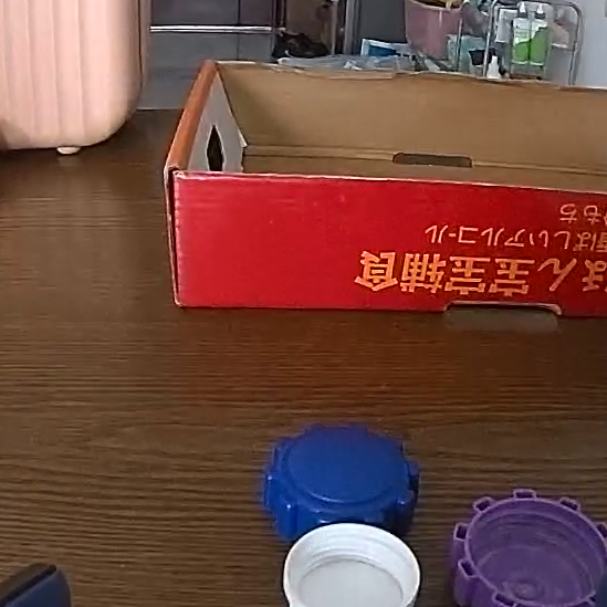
If a laser dot intended for the purple cap at [533, 561] fell on the white cap at [348, 576], would the dot be off to the left or right of where it should be?
A: right
B: left
=> B
Which direction, left or right, in the image should the blue cap at [330, 471] be carried to place it onto the purple cap at [533, 561]?
A: right
B: left
=> A
Trimming the image upward from its lower edge, which of the white cap at [348, 576] or the blue cap at [330, 471] is the last to be trimmed off?
A: the white cap
B: the blue cap
=> B
